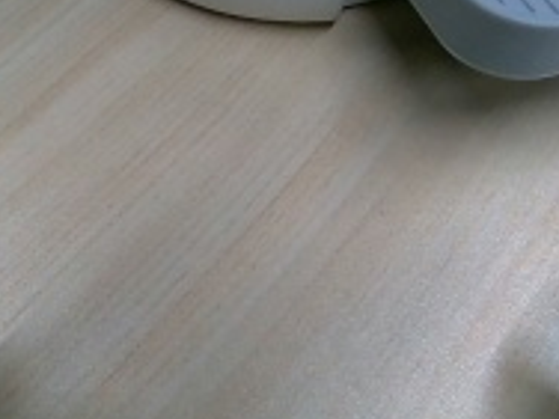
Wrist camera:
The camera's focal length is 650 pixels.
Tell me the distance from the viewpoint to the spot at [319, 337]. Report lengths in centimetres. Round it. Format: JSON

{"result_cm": 10}

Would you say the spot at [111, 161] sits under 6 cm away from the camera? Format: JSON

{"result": false}

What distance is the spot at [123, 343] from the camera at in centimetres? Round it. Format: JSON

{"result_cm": 10}

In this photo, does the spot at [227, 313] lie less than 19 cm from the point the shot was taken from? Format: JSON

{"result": true}

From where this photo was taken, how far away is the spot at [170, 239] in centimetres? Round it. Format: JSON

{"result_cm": 11}

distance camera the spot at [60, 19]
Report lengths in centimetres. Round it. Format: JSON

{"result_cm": 13}

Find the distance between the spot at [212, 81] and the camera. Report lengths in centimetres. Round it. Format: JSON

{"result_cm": 13}

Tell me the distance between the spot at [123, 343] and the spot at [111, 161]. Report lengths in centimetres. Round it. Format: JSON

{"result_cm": 3}

